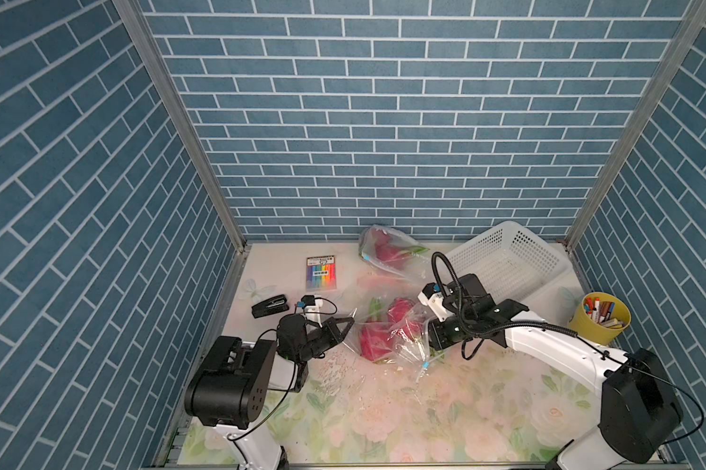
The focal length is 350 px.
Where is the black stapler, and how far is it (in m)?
(276, 304), 1.041 m
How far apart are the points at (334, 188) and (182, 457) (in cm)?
81.0
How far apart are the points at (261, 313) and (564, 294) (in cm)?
94.1
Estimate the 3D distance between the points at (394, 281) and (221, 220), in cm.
61.3
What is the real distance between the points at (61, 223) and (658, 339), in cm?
127.7
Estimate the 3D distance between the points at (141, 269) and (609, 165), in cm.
126.0
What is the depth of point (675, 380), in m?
0.82
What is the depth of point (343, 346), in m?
0.90
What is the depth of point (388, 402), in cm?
87.8
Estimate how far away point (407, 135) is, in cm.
96.3
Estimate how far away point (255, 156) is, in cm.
101.3
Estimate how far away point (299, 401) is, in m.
0.88
